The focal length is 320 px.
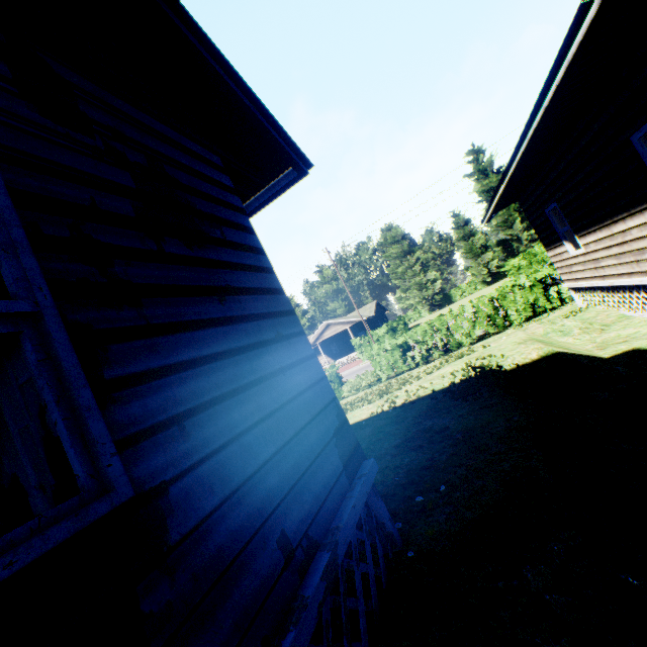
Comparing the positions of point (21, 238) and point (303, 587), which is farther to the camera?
point (303, 587)

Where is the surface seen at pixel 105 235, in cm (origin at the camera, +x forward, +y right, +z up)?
(170, -114, 46)

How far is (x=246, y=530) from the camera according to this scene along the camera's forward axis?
63.1 inches

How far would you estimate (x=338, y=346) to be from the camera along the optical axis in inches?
1978

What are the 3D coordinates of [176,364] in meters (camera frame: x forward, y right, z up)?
(1.71, -0.78, -0.22)

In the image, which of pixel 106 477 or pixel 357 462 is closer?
pixel 106 477

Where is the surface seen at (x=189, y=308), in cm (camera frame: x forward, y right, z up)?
(198, -82, 9)

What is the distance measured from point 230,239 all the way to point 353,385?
48.4ft

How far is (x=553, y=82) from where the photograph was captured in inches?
163

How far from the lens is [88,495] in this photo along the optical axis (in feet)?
3.81

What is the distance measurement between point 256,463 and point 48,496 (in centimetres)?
492

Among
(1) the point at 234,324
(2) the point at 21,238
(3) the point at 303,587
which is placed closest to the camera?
(2) the point at 21,238

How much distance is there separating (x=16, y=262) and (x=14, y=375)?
4.92 metres

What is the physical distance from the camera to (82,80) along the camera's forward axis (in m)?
2.11

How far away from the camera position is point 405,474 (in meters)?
4.14

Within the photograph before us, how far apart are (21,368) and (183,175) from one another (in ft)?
13.9

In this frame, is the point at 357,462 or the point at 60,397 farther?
the point at 357,462

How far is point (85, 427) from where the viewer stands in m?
1.23

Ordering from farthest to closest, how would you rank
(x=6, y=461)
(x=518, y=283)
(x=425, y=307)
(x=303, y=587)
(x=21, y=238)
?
(x=425, y=307) → (x=518, y=283) → (x=6, y=461) → (x=303, y=587) → (x=21, y=238)

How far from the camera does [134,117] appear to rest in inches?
95.2

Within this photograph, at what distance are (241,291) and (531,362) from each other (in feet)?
21.2

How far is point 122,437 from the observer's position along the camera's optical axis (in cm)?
131

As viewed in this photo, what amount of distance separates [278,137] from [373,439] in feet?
16.9
